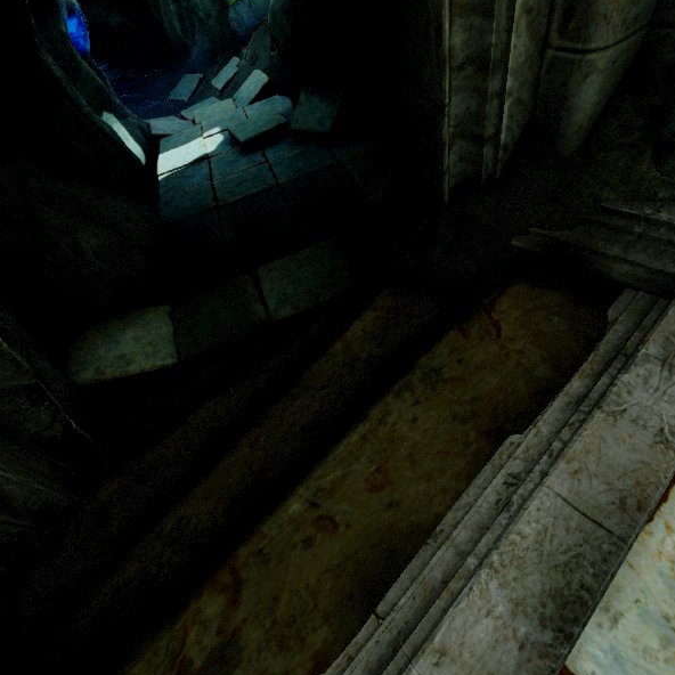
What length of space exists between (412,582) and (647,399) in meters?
0.92

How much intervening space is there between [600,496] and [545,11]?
1582mm

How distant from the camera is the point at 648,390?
1.13m

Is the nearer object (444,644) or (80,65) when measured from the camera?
(444,644)

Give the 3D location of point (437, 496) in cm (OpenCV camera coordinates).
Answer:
(34, 54, 123)

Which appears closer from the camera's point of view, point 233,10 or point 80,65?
point 80,65

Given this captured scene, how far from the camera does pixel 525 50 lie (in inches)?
51.5

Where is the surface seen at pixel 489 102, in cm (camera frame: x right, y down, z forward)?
(60, -92, 143)

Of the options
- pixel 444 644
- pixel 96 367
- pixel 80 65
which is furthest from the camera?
pixel 80 65

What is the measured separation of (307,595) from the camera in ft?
3.73

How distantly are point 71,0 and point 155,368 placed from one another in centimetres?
636

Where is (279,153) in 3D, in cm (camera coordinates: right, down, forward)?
(-80, -258, 518)

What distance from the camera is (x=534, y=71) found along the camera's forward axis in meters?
1.38

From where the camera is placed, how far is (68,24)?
5718mm

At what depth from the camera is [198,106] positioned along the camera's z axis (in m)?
7.80

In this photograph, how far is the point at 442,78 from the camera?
1.39 m

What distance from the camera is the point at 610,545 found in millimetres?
919

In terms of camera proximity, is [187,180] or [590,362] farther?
[187,180]

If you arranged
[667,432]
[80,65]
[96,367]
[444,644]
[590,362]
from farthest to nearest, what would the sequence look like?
[80,65] > [96,367] > [590,362] > [667,432] > [444,644]

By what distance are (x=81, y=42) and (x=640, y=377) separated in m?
8.62

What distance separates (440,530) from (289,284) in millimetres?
2405

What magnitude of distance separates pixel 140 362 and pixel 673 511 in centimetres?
312

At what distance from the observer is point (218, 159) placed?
18.1 feet
